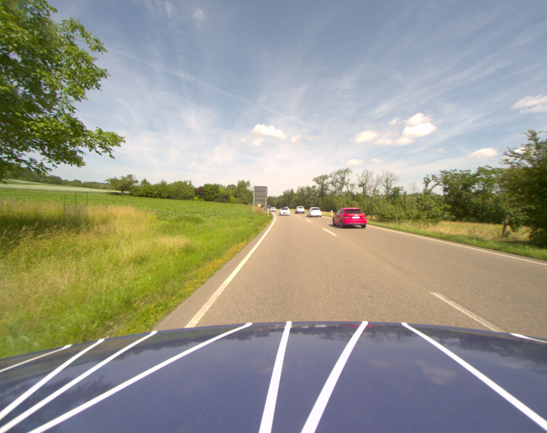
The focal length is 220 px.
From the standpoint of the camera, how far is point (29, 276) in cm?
519

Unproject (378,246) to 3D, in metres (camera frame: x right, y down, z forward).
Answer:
(4.31, 1.20, 8.88)

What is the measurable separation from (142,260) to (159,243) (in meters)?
2.63

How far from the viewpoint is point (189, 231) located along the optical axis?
14165 mm

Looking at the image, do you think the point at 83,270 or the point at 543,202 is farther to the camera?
the point at 543,202

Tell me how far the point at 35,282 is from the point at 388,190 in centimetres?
8509

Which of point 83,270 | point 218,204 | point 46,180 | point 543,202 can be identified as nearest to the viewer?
point 83,270

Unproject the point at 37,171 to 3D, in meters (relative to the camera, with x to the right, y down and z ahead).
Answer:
(-7.00, -1.36, 7.24)

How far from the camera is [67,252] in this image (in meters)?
7.25

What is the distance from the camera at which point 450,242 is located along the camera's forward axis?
29.9 feet

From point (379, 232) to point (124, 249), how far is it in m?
12.7

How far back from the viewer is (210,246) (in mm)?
9853

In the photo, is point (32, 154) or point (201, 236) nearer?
point (32, 154)

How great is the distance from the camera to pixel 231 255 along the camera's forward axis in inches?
316

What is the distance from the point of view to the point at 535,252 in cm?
742

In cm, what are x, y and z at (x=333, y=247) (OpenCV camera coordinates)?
(246, 125, 892)

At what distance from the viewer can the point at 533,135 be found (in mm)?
7783

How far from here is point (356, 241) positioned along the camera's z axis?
10.3 metres

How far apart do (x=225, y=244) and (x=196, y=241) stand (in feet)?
7.49

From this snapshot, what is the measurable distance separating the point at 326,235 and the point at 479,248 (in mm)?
6731

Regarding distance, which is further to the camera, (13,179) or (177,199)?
(177,199)

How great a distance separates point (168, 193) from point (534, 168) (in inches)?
3462

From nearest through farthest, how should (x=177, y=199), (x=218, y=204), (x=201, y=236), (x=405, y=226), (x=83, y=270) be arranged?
(x=83, y=270) → (x=201, y=236) → (x=405, y=226) → (x=218, y=204) → (x=177, y=199)
